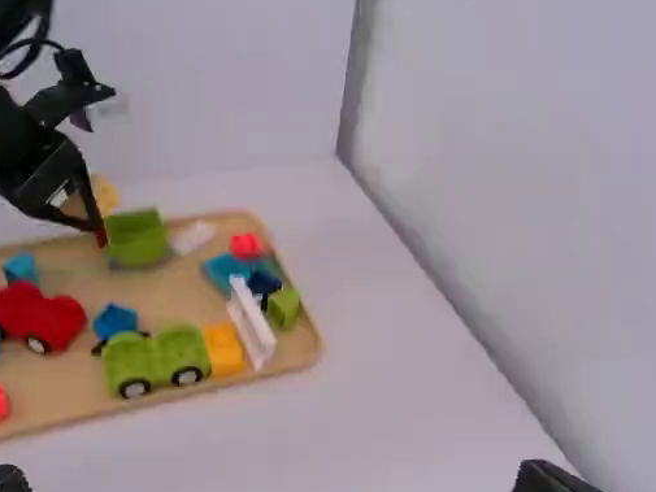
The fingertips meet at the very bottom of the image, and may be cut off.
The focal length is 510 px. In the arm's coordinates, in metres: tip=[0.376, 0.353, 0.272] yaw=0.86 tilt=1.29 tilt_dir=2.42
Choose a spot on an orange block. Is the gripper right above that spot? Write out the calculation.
Orange block: pixel (224, 348)
Going straight down, the gripper lands: below the image
Gap right in the image ≈ -0.034 m
Gap up in the image ≈ 0.291 m
Image right, in the arm's axes = (cos(yaw), sin(yaw)) = (cos(0.86), sin(0.86)) = (0.652, 0.758)
Image up, in the arm's axes = (-sin(yaw), cos(yaw)) = (-0.758, 0.652)
Move = gap right × image right + gap up × image up = -0.034 × (0.652, 0.758) + 0.291 × (-0.758, 0.652) = (-0.243, 0.164) m
New position = tip + move = (0.376, 0.353) + (-0.243, 0.164) = (0.133, 0.517) m
Distance to move = √((-0.243)² + 0.164²) = 0.293 m
Lined up (within 0.02 m)? 0.293 ≥ 0.02, so no
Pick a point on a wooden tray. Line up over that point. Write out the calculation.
Wooden tray: pixel (112, 391)
Going straight down, the gripper lands: below the image
Gap right in the image ≈ -0.130 m
Gap up in the image ≈ 0.239 m
Image right, in the arm's axes = (cos(yaw), sin(yaw)) = (cos(0.86), sin(0.86)) = (0.652, 0.758)
Image up, in the arm's axes = (-sin(yaw), cos(yaw)) = (-0.758, 0.652)
Move = gap right × image right + gap up × image up = -0.130 × (0.652, 0.758) + 0.239 × (-0.758, 0.652) = (-0.266, 0.057) m
New position = tip + move = (0.376, 0.353) + (-0.266, 0.057) = (0.110, 0.410) m
Distance to move = √((-0.266)² + 0.057²) = 0.272 m
Lined up to begin with (within 0.02 m)? 0.272 ≥ 0.02, so no
